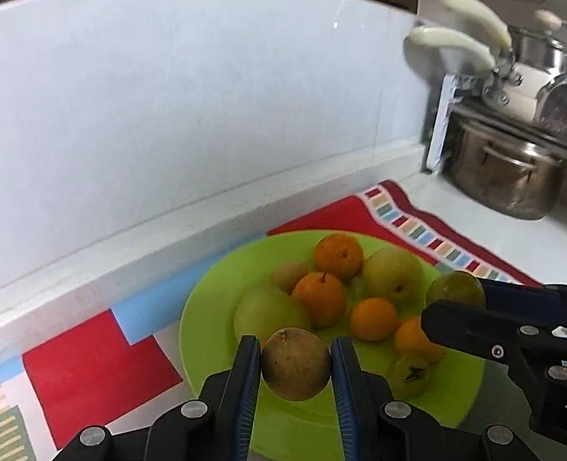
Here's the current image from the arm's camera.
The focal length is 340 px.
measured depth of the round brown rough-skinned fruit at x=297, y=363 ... 4.2 inches
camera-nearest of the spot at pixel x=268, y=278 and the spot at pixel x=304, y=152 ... the spot at pixel x=268, y=278
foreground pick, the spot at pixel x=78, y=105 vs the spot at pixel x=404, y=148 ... the spot at pixel x=78, y=105
